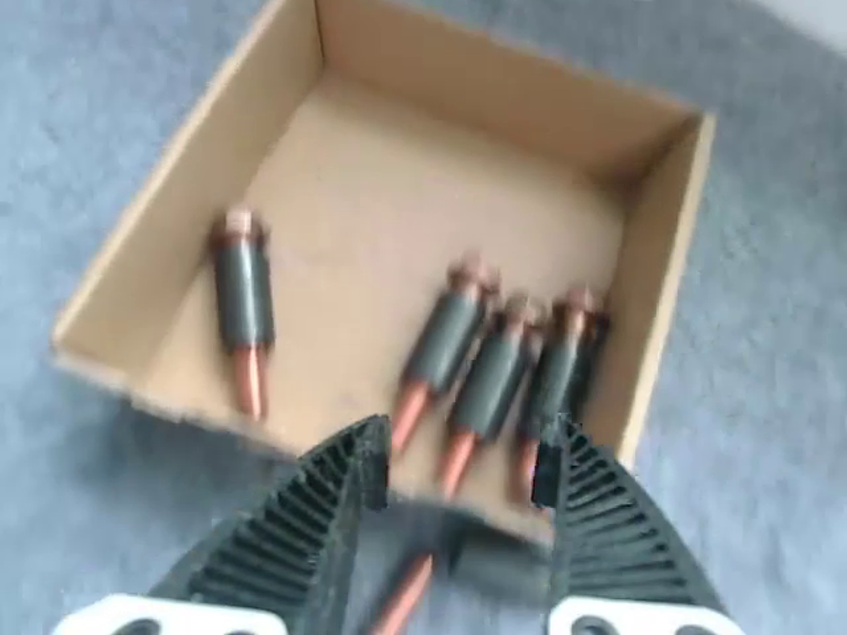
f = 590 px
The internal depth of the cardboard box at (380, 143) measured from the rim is 5 centimeters.
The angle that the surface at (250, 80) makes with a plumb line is 0 degrees.
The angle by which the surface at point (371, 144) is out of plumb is 89 degrees.
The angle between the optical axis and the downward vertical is 20 degrees.
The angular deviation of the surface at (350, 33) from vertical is 1 degree.
